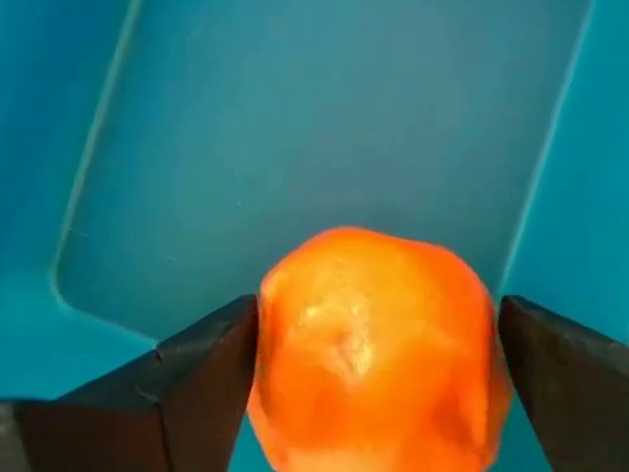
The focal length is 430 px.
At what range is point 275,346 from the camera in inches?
3.68

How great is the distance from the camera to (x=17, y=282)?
6.06 inches

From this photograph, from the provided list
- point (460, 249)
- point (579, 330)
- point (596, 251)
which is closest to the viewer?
point (579, 330)

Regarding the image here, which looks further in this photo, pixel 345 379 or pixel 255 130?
pixel 255 130

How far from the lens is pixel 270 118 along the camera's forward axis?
0.16 metres

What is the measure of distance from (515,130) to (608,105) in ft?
0.10

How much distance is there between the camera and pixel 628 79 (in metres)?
0.11

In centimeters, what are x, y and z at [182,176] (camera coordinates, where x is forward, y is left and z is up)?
(16.0, 4.8, 2.2)

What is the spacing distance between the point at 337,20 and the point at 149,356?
0.13 m

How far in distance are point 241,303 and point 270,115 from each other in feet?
0.27

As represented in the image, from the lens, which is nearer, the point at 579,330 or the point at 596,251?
the point at 579,330

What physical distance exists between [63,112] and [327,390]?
5.32 inches

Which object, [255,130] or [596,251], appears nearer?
[596,251]

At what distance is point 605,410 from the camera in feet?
0.22

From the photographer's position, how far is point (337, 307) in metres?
0.09

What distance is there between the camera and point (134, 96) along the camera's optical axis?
16.3cm

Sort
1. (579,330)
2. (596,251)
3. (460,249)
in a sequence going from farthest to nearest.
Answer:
(460,249)
(596,251)
(579,330)

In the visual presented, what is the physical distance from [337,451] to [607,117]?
0.12 m

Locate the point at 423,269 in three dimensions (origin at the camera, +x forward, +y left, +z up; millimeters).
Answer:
(91, -23, -7)

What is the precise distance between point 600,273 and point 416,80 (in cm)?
8.7

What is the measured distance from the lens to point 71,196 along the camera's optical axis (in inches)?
6.44

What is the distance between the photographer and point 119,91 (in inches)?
6.47

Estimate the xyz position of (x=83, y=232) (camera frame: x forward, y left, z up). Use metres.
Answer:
(0.163, 0.086, 0.001)
